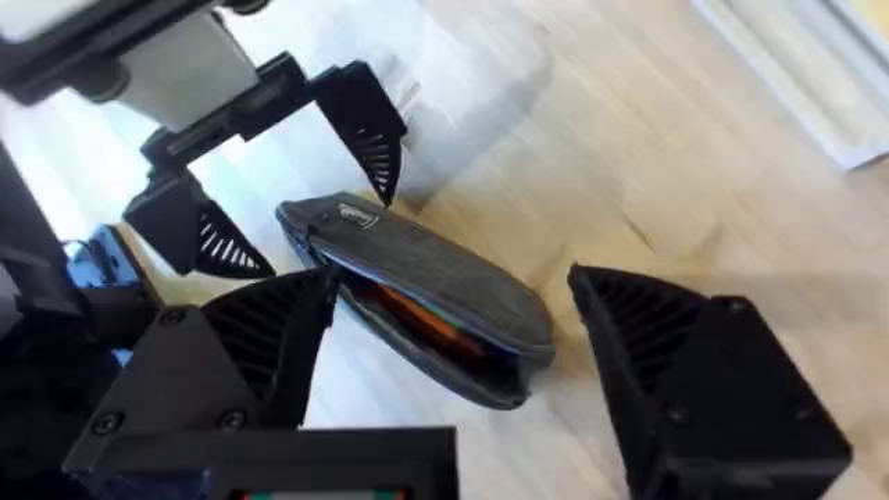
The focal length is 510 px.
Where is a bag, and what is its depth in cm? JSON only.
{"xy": [416, 271], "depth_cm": 34.9}
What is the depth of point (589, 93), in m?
0.397
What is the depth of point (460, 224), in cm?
42.3
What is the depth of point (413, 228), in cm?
40.6
